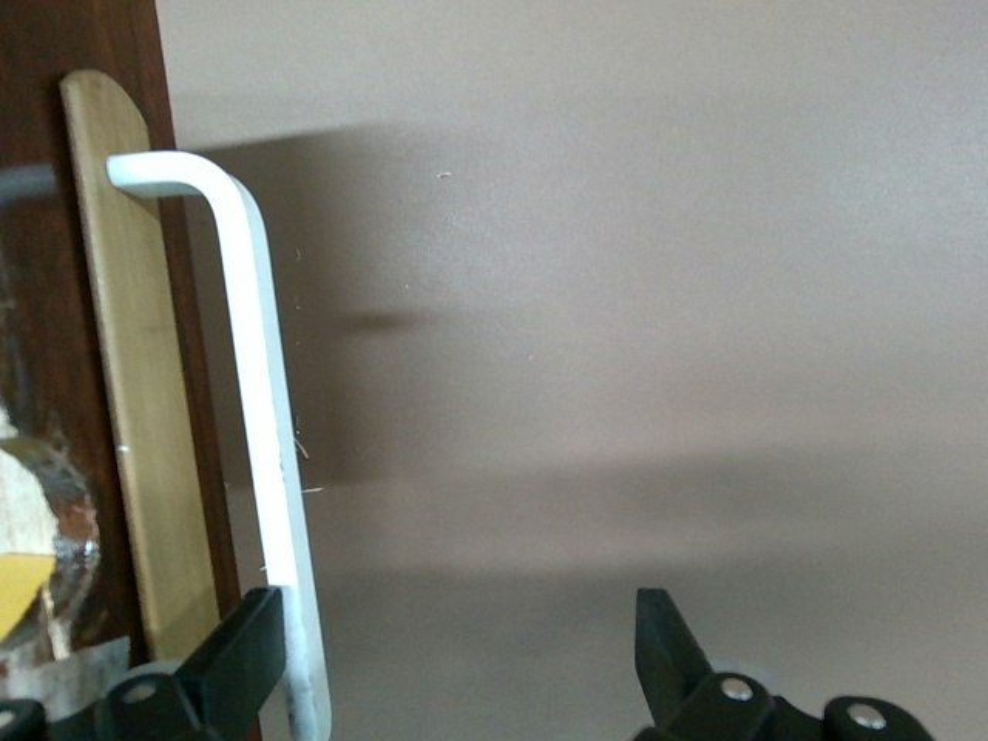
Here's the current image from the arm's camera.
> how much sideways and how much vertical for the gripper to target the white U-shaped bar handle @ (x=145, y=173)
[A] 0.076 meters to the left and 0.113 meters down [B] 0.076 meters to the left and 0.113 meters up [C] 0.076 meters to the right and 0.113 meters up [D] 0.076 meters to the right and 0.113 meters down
[B] 0.076 meters to the left and 0.113 meters up
